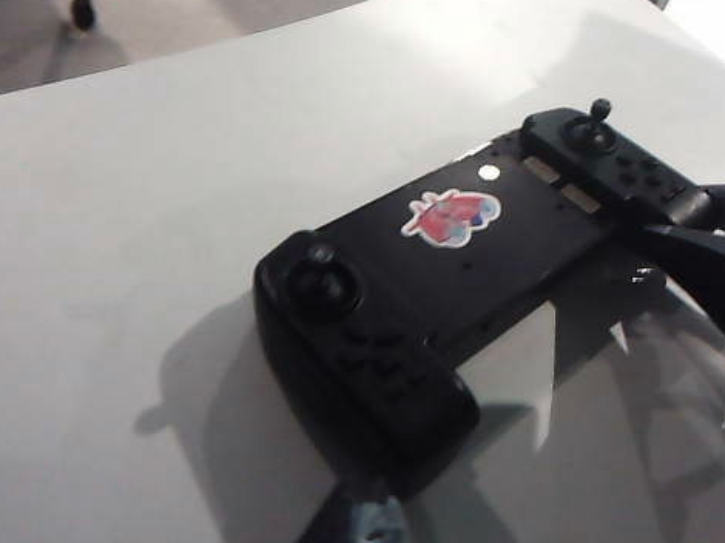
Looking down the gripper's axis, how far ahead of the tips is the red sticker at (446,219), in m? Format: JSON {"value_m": 0.222}
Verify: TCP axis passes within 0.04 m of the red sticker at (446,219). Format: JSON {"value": false}
